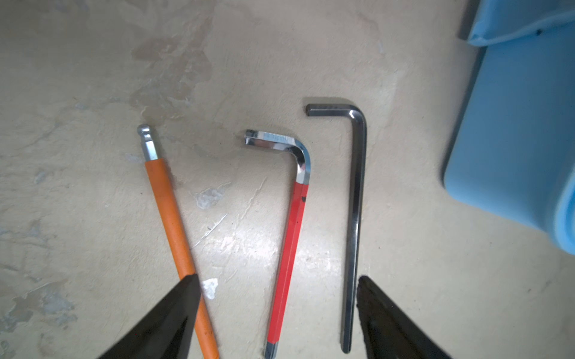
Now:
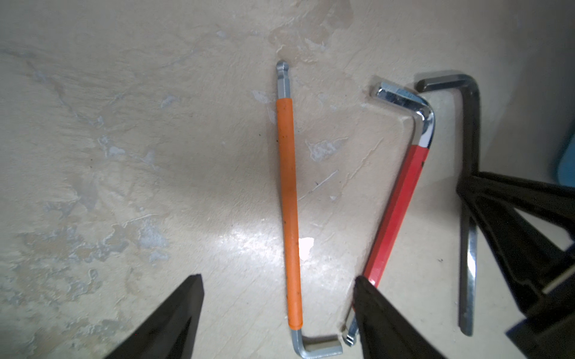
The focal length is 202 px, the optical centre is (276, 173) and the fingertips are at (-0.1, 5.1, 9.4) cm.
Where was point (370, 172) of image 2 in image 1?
[260, 209]
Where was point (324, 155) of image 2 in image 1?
[210, 202]
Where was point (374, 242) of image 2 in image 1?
[277, 273]
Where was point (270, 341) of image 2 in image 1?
out of view
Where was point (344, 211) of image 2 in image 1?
[242, 249]
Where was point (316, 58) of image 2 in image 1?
[182, 113]
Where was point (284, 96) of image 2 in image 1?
[151, 158]
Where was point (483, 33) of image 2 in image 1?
[348, 63]
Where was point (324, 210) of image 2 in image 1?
[221, 252]
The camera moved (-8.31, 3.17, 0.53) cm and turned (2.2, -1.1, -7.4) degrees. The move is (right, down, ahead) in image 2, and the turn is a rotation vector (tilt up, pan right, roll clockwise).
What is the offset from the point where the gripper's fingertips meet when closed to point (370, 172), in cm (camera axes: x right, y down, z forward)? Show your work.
Match in image 1: (260, 209)
Lens distortion: small
Without the rotation = (260, 209) rotated by (-2.2, 1.1, 7.4) degrees = (259, 215)
Shift in x = 259 - 370 = -111 px
Pixels from centre = 259 - 276 = -17 px
Depth = (focal length × move right - pixels from centre × move ahead) / shift = (202 × (-8.31) - (-17) × 0.53) / (-111) = (-1678.62 - (-9.01)) / (-111) = -1669.61 / (-111) = 15.0 cm
Right of the camera = (x - centre x) × depth / focal length = (370 - 276) × 15.0 / 202 = 7.0 cm
Down from the camera = (y - centre y) × depth / focal length = (172 - 173) × 15.0 / 202 = -0.1 cm
Offset = (right, down, depth) - fingertips = (7.0, -0.1, 15.0) - (-0.1, 5.1, 9.4) = (7.1, -5.2, 5.6) cm
If I closed now, would that point be between the fingertips? no
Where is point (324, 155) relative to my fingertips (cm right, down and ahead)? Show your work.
Match in image 1: (210, 202)
Lens distortion: small
Without the rotation = (210, 202) rotated by (-2.2, 1.1, 7.4) degrees = (210, 201)
Shift in x = 210 - 324 = -114 px
Pixels from centre = 210 - 276 = -66 px
Depth = (focal length × move right - pixels from centre × move ahead) / shift = (202 × (-8.31) - (-66) × 0.53) / (-114) = (-1678.62 - (-34.98)) / (-114) = -1643.64 / (-114) = 14.4 cm
Right of the camera = (x - centre x) × depth / focal length = (324 - 276) × 14.4 / 202 = 3.4 cm
Down from the camera = (y - centre y) × depth / focal length = (155 - 173) × 14.4 / 202 = -1.3 cm
Offset = (right, down, depth) - fingertips = (3.4, -1.3, 14.4) - (-0.1, 5.1, 9.4) = (3.5, -6.4, 5.0) cm
If I closed now, would that point be between the fingertips? no
